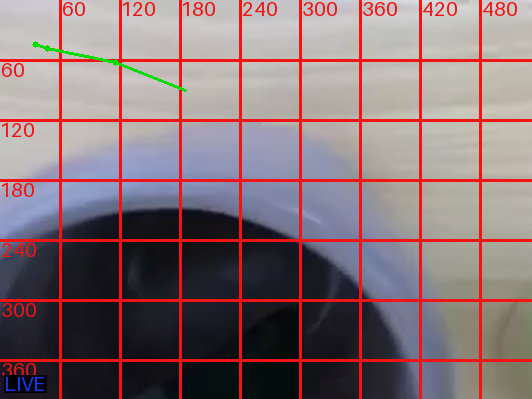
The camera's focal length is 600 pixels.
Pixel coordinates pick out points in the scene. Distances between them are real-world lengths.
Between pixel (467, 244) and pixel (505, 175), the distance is 2.5 centimeters.
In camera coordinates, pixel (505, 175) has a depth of 18.5 centimeters.
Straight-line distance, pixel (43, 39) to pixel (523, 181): 15.0 centimeters.
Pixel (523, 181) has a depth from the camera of 18.5 centimeters.
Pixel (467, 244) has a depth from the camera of 18.9 centimeters.
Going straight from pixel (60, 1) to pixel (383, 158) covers 10.2 centimeters.
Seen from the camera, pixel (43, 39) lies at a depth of 18.7 centimeters.
